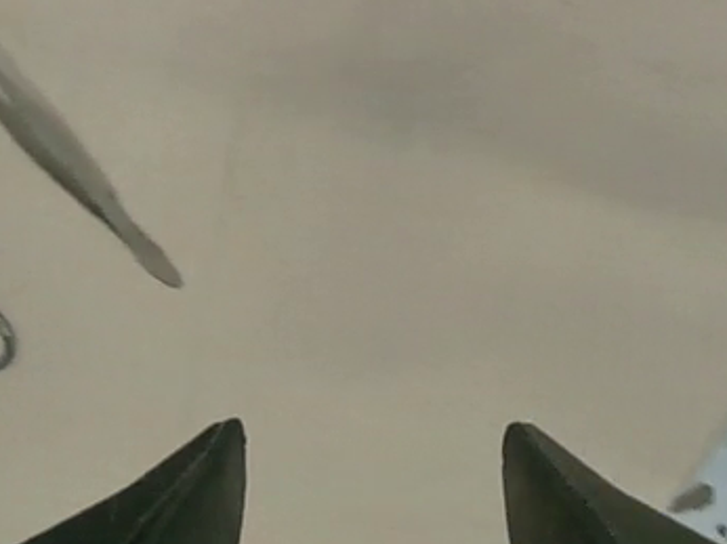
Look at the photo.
Estimate the distance between the camera and the spot at x=631, y=272.
Answer: roughly 0.218 meters
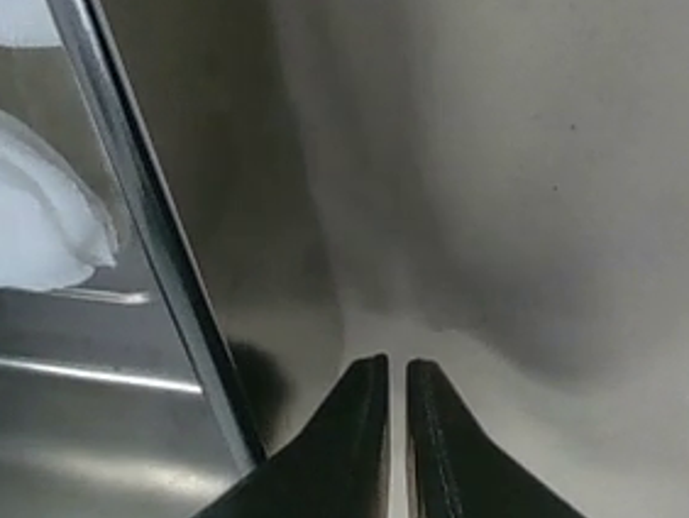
Estimate the distance between the camera and the spot at x=453, y=348.
Answer: roughly 0.166 meters
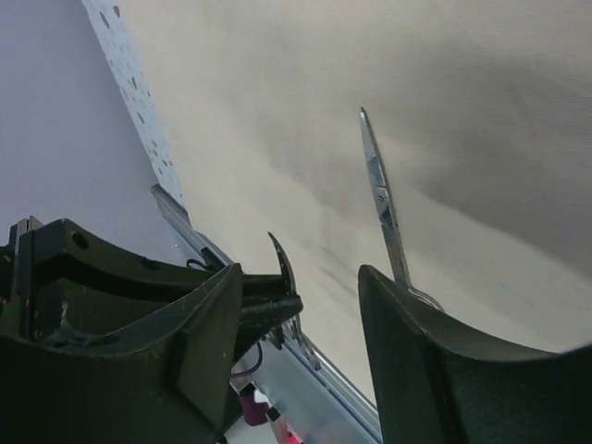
Estimate the distance between the camera and the spot at x=357, y=215.
Answer: roughly 0.217 meters
